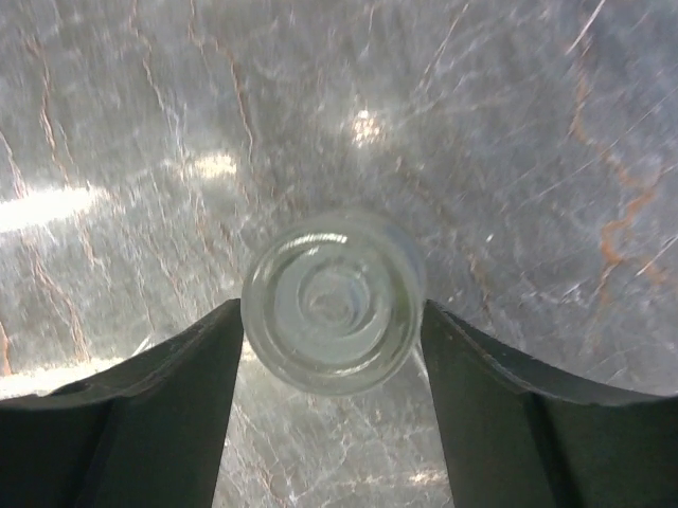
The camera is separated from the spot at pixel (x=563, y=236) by 0.16 m.
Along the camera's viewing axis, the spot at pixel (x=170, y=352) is 0.10 m out.
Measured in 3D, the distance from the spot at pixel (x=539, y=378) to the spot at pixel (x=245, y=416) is 0.14 m.
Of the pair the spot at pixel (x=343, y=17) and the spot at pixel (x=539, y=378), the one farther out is the spot at pixel (x=343, y=17).
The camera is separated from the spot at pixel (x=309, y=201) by 0.17 m.
